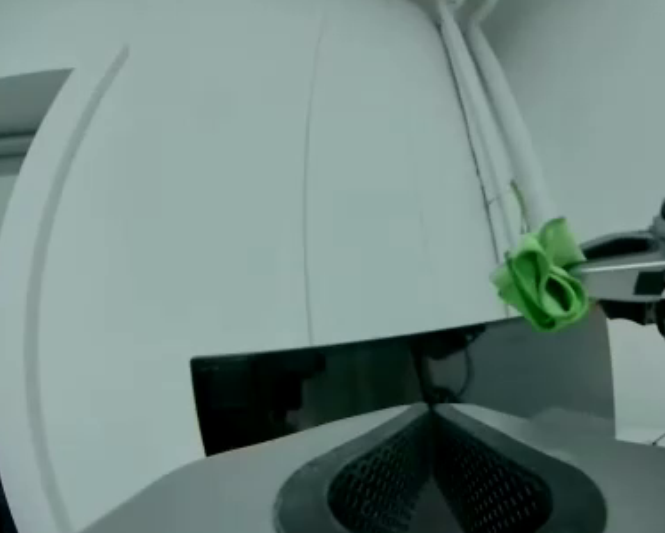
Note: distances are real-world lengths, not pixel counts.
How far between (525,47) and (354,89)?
103.0cm

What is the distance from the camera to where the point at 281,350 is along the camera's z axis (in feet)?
0.71

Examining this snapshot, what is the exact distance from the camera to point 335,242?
541 millimetres

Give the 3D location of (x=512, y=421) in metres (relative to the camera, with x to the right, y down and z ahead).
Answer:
(0.063, 0.060, 0.076)

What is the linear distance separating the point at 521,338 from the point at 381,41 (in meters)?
1.04

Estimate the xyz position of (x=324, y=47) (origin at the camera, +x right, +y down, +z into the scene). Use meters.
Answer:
(-0.067, -0.647, 0.701)

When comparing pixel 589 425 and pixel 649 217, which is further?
pixel 649 217

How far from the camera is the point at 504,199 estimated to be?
0.60m

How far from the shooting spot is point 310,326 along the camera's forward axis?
18.98 inches

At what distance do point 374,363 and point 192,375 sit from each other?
0.478 feet

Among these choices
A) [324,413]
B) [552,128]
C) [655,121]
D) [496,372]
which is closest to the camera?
[324,413]

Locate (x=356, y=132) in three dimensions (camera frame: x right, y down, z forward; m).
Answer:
(0.045, -0.331, 0.636)

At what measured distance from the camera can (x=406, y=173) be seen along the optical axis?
64.5 cm

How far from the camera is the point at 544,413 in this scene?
24.9 centimetres

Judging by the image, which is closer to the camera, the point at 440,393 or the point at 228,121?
the point at 440,393

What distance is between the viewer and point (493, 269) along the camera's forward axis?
25.05 inches

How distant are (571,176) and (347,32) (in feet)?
3.06

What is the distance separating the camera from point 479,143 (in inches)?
28.07

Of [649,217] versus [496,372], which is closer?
[496,372]

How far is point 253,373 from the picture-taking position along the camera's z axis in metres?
0.21

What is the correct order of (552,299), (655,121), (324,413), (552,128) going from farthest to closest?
(552,128)
(655,121)
(324,413)
(552,299)

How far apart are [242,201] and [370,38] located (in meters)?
0.77

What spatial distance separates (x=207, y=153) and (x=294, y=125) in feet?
0.65
